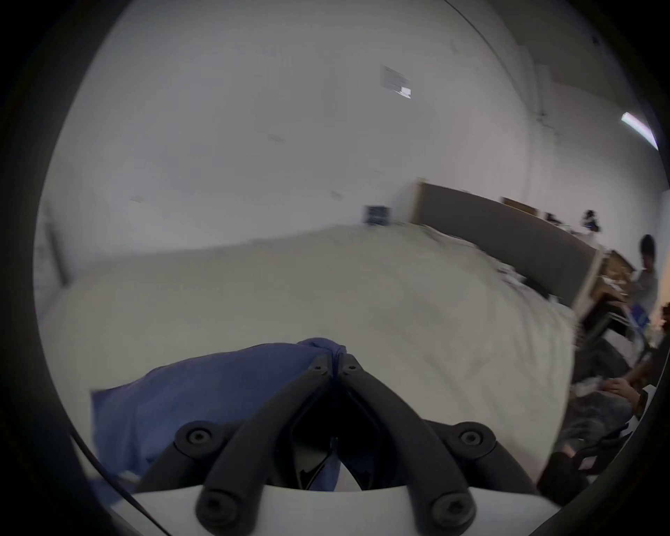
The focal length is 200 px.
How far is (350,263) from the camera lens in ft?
1.910

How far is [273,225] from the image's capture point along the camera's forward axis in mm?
905

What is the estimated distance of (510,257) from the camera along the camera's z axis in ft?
2.282

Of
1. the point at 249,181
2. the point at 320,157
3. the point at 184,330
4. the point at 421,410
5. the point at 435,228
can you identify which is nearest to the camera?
the point at 421,410

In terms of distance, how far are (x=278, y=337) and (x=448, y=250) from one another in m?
0.775

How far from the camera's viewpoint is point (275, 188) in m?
0.833

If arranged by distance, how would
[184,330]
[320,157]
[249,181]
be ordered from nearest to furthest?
[184,330]
[249,181]
[320,157]

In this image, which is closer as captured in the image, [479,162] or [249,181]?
[249,181]

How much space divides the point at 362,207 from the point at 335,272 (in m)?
0.726

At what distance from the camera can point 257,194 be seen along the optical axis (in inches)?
31.52

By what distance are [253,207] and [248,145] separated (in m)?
0.280

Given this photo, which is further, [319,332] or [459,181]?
[459,181]

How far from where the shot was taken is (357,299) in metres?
0.435

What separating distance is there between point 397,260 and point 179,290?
635 mm

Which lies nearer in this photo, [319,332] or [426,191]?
[319,332]

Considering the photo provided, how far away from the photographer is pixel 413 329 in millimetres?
360

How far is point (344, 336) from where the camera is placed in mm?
333

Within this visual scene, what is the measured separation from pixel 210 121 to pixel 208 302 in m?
0.731

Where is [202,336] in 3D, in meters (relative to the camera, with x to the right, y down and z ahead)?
(-0.229, 0.116, 0.278)

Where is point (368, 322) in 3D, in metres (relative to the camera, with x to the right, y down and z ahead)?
(0.063, 0.105, 0.370)

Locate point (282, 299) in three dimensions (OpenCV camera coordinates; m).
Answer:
(-0.111, 0.066, 0.402)

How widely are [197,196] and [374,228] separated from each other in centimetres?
82.9

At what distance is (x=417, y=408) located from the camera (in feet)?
0.714
